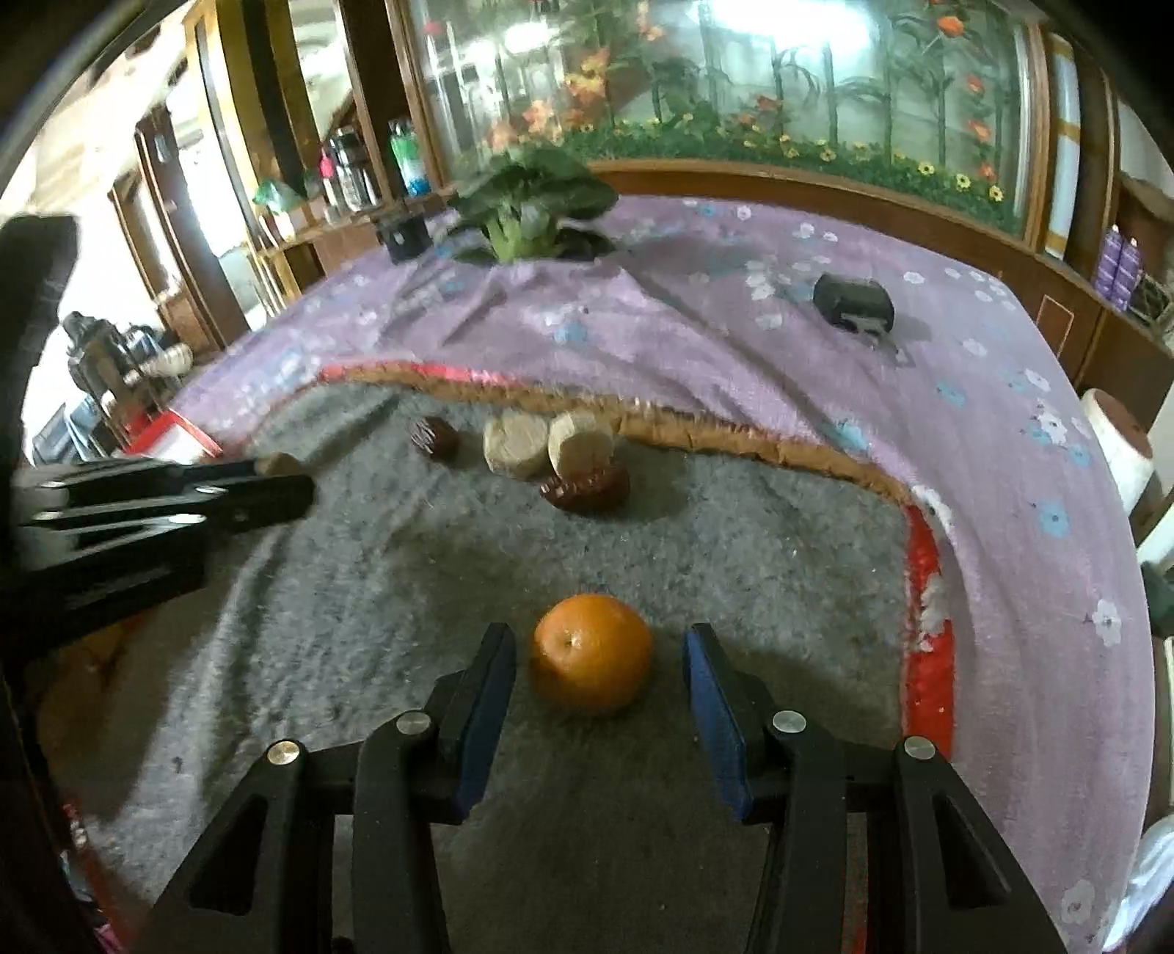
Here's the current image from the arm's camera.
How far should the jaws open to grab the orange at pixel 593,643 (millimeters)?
Approx. 31 mm
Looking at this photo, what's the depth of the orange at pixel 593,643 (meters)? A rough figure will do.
Approx. 0.11 m
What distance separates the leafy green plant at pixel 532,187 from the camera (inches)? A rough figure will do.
Approx. 12 in
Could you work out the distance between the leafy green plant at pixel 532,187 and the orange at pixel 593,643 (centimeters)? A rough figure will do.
Approx. 36 cm
